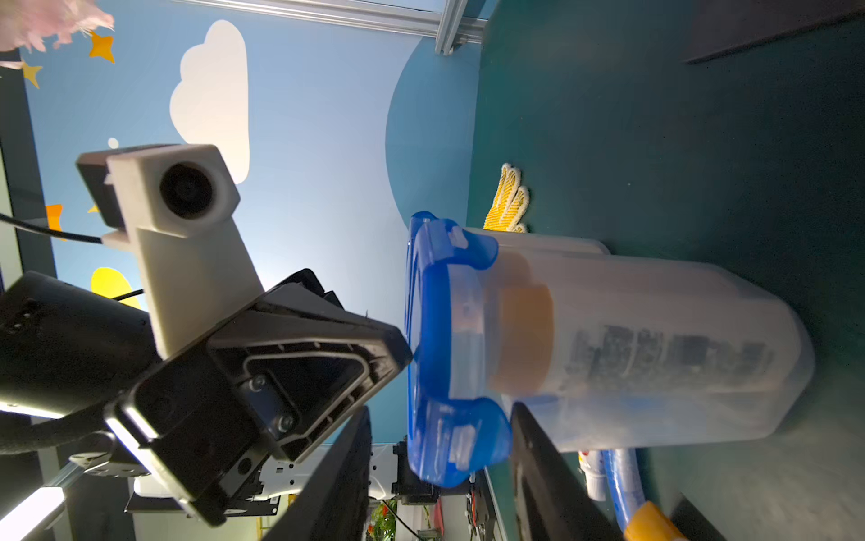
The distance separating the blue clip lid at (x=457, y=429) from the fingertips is 8 mm.
